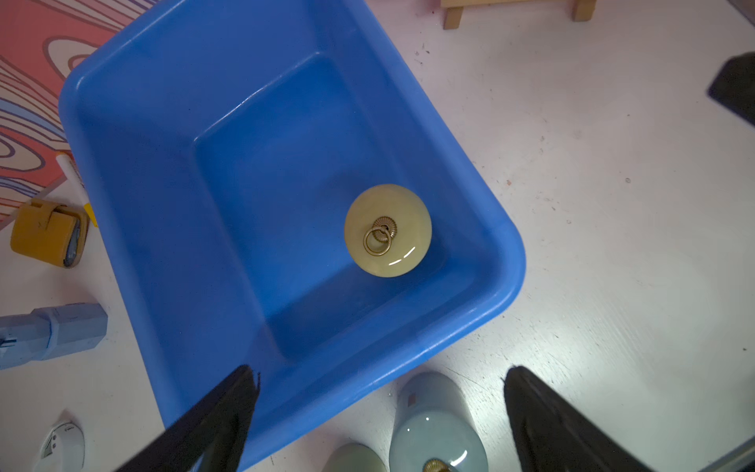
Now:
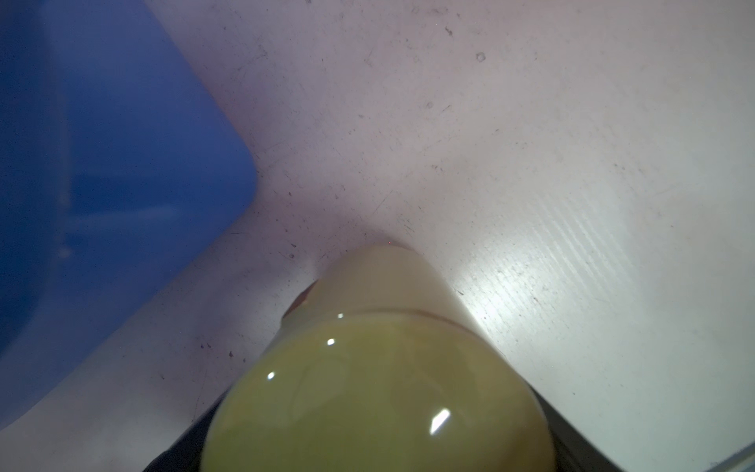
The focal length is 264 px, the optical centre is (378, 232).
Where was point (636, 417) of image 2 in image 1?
[660, 424]
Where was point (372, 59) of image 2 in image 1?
[515, 215]
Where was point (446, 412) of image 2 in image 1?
moved
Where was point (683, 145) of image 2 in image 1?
[671, 276]
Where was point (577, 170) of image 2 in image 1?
[618, 280]
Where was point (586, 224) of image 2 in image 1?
[624, 308]
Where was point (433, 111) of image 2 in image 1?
[545, 242]
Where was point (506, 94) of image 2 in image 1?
[581, 240]
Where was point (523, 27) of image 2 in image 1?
[589, 212]
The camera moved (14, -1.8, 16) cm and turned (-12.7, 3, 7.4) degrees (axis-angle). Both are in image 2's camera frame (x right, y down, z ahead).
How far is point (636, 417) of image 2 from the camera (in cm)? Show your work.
Same point in image 1: (660, 424)
Lens distortion: small, but non-square pixels can throw off triangulation
Depth ≈ 15.0 cm
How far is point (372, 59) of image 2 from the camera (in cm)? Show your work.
Same point in image 1: (515, 215)
Lens distortion: small, but non-square pixels can throw off triangulation
Depth ≈ 14.3 cm
